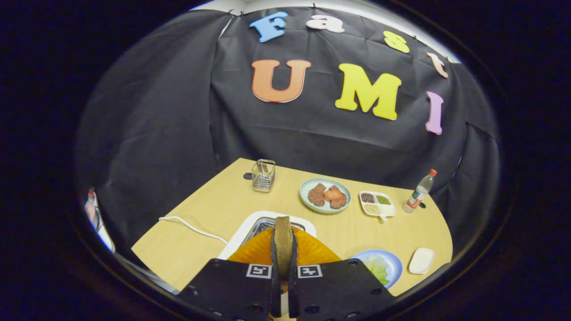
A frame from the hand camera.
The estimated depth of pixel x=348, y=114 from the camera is 659 millimetres.
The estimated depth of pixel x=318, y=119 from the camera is 697 millimetres.
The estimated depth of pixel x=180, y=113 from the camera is 516 millimetres.
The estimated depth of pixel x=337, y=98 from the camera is 635 millimetres.
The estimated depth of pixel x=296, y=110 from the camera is 696 millimetres.
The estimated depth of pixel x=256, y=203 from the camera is 469 millimetres.
